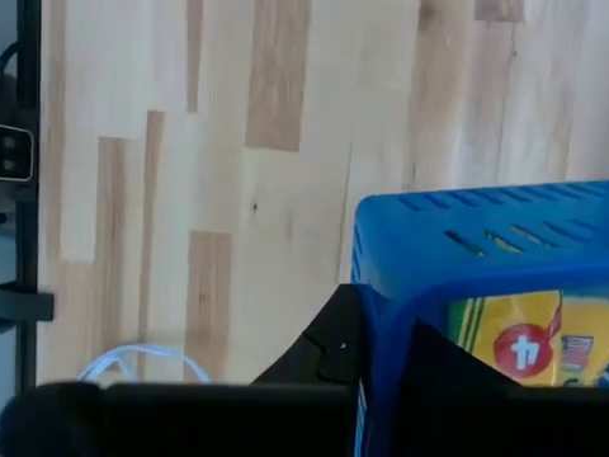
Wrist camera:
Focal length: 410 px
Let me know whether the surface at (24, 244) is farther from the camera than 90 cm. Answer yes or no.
no
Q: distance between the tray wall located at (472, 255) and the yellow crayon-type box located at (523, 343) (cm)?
8.1
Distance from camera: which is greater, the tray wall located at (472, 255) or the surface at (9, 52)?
surface at (9, 52)
